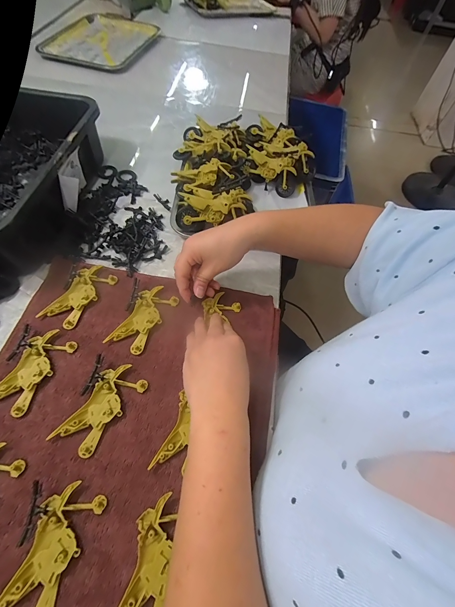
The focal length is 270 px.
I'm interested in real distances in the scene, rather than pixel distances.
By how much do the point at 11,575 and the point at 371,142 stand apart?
2900mm

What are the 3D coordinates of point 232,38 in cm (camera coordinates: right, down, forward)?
(1.8, -106.5, 109.4)

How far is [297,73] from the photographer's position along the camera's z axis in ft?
4.732

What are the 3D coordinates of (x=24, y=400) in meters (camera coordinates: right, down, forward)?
(-0.234, 0.112, 0.314)

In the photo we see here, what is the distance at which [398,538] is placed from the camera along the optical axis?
0.151 m

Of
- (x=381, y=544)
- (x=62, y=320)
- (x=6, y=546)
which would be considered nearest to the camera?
(x=381, y=544)

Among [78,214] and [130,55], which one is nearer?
[78,214]

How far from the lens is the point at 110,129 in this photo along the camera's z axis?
64.8 centimetres

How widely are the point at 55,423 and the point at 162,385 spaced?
122mm

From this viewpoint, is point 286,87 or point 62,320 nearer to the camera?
point 62,320

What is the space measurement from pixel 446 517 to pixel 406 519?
2.0 cm

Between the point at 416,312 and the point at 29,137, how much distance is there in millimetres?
738

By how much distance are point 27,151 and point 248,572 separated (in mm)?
735

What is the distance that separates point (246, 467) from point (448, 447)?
0.146 metres

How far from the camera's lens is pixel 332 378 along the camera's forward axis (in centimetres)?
25.7

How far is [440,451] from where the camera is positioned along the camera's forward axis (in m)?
0.162

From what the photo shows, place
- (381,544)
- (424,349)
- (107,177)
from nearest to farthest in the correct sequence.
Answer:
(381,544) < (424,349) < (107,177)

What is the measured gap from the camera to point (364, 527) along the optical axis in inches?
6.48

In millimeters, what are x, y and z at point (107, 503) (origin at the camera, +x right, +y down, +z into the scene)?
(-122, 202, 275)

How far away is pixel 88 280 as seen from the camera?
15.68 inches

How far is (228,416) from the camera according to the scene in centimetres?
24.7

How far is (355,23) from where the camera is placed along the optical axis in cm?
126.7
